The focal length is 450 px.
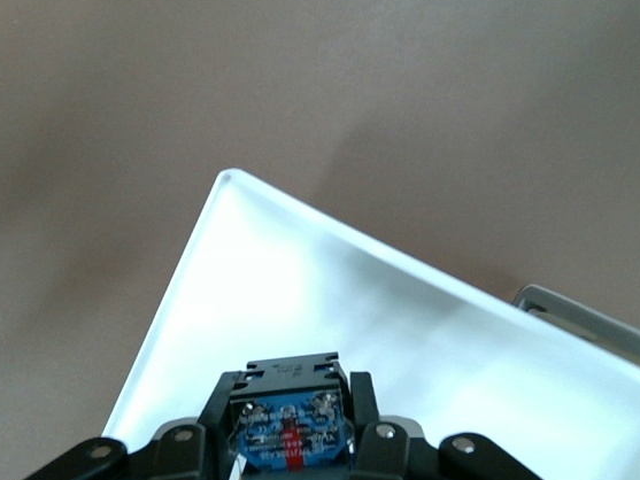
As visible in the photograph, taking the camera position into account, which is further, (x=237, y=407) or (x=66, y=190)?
(x=66, y=190)

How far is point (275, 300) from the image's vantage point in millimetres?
230

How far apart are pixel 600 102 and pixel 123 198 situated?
383mm

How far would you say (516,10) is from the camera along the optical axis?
0.333m

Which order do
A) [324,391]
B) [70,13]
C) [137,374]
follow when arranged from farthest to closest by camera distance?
[70,13] > [137,374] > [324,391]

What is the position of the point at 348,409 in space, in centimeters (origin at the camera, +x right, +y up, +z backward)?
(0.9, -5.3, -13.9)

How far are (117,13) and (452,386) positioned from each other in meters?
0.352

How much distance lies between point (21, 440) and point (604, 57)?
1.874 ft

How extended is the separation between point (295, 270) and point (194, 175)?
16.2cm

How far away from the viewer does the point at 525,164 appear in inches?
13.77

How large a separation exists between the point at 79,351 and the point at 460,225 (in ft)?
1.081

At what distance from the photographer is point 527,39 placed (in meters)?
0.336

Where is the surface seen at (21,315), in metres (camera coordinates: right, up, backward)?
(-0.246, -0.062, -0.366)

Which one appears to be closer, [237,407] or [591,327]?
[237,407]

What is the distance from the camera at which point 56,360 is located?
371 mm

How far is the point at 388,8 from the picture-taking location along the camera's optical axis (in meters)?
0.334

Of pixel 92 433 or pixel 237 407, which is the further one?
pixel 92 433

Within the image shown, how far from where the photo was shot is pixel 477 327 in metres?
0.251

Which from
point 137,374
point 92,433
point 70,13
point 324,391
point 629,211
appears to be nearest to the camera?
point 324,391

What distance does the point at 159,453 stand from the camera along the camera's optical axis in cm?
11.0

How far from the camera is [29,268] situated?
14.18 inches

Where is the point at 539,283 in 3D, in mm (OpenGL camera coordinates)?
(181, -35, -363)

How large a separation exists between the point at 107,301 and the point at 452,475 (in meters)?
0.331
